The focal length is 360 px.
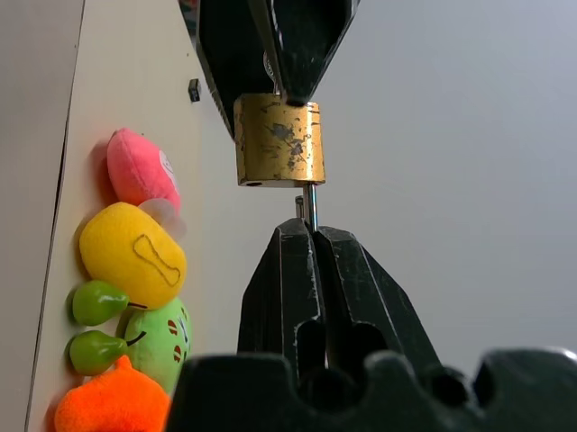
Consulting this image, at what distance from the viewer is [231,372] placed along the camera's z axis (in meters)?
0.049

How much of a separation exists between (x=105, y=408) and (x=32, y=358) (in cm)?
5.1

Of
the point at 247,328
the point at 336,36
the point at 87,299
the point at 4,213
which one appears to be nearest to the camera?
the point at 247,328

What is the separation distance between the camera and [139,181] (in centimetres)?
27.8

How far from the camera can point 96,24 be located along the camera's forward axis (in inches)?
12.10

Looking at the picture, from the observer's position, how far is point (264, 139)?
9.6 centimetres

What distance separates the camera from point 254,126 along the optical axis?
0.315ft

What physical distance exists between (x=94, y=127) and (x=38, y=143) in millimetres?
76

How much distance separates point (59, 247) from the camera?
0.225 m

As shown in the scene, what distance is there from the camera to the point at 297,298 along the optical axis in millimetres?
64

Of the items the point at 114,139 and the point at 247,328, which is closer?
the point at 247,328

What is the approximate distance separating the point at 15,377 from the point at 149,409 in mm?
86

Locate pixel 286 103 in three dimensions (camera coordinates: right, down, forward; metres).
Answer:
(0.000, -0.029, 0.093)

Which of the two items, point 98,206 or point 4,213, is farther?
point 98,206

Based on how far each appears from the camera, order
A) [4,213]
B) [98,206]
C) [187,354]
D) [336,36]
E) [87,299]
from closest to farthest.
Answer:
[336,36]
[4,213]
[87,299]
[98,206]
[187,354]

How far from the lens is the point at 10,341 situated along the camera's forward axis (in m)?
0.178

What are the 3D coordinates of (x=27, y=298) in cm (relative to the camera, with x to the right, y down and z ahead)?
(-14.6, 4.7, 19.3)

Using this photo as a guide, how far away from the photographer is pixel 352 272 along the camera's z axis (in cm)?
7.1

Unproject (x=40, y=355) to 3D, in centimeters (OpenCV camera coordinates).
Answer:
(-14.2, 8.1, 19.7)

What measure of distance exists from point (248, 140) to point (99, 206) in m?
0.234

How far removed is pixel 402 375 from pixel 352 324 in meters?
0.014

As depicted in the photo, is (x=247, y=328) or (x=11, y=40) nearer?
(x=247, y=328)

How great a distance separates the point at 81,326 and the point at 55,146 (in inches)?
4.90
